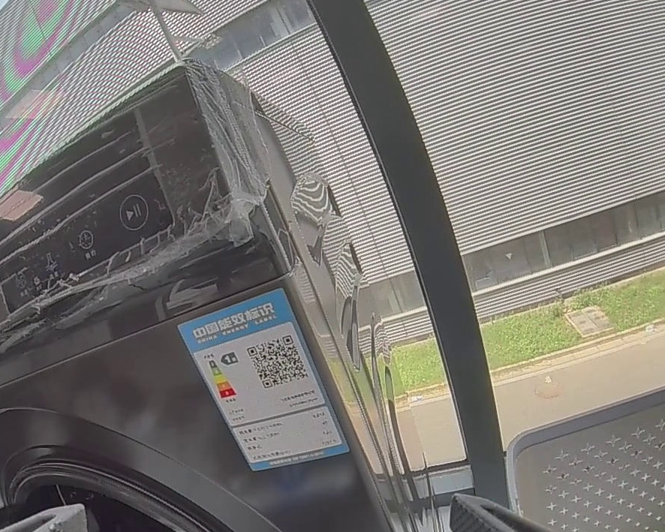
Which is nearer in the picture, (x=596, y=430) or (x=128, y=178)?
(x=128, y=178)

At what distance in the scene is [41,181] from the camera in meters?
0.20

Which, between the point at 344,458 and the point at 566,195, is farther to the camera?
the point at 566,195

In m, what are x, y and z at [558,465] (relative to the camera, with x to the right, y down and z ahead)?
(0.329, 0.268, 0.475)

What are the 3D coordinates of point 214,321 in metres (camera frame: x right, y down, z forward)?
(-0.066, 0.031, 0.209)

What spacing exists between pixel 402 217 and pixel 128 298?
44.3 centimetres

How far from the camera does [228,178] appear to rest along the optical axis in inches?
7.20

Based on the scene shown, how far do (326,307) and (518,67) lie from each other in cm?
59.6

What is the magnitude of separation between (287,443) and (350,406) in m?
0.05

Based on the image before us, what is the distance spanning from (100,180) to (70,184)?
0.078 feet

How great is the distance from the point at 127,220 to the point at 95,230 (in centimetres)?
2.4

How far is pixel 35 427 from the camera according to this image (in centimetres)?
25.5

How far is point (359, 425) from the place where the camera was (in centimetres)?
23.8

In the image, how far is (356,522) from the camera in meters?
0.24

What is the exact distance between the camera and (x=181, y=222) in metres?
0.19

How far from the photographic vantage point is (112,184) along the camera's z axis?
191 mm

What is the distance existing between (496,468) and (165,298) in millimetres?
658

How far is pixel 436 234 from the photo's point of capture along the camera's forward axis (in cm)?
57.9

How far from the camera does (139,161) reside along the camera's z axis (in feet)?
0.61

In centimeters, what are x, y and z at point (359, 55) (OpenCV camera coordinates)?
(4.4, -29.2, 51.7)

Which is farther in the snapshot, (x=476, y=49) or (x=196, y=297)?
(x=476, y=49)
